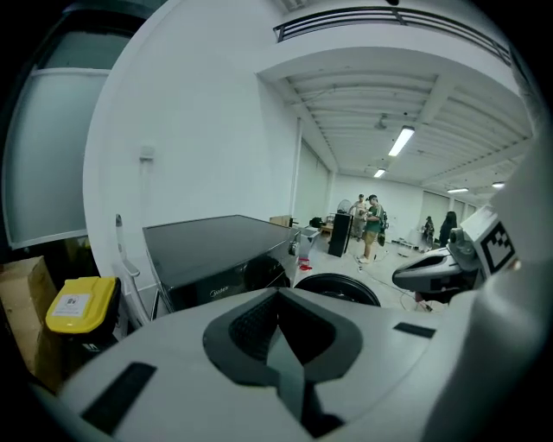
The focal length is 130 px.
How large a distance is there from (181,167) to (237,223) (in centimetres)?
55.1

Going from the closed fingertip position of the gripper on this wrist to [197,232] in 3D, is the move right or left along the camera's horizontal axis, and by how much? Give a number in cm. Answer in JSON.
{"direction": "left", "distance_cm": 31.3}

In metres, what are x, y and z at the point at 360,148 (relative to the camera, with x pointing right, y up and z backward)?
(2.342, 2.027, -2.874)

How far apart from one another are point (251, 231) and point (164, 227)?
0.398 meters

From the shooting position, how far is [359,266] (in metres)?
2.566

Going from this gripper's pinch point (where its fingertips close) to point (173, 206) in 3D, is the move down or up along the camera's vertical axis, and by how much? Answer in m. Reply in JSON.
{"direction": "up", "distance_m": 0.158}

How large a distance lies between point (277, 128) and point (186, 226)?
1.622m

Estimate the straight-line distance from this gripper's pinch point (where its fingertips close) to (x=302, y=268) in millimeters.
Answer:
1107

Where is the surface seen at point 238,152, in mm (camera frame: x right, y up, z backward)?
(-325, 634, -1071)

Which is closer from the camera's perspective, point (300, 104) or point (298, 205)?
point (300, 104)

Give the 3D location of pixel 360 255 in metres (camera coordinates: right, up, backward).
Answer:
(2.406, -0.907, -3.194)

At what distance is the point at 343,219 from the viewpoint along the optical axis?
9.351ft

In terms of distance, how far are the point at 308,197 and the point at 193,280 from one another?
3.425 m

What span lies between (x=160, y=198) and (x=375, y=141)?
12.640ft

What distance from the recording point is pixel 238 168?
112.7cm

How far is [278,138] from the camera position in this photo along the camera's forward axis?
1533mm

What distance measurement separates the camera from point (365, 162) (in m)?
3.814

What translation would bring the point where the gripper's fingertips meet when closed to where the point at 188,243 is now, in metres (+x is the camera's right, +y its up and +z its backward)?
(-0.280, -0.012, -0.262)

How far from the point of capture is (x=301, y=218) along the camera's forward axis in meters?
3.265

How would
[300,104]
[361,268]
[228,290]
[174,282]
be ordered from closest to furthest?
[174,282] → [228,290] → [300,104] → [361,268]

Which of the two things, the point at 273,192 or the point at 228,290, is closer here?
the point at 228,290

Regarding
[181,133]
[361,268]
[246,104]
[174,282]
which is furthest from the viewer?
[361,268]

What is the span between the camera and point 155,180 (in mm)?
596

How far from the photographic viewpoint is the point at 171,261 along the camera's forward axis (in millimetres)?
261

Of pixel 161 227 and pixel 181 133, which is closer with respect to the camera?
pixel 161 227

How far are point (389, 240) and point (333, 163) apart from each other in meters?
4.049

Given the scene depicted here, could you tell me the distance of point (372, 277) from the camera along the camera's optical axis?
6.904 ft
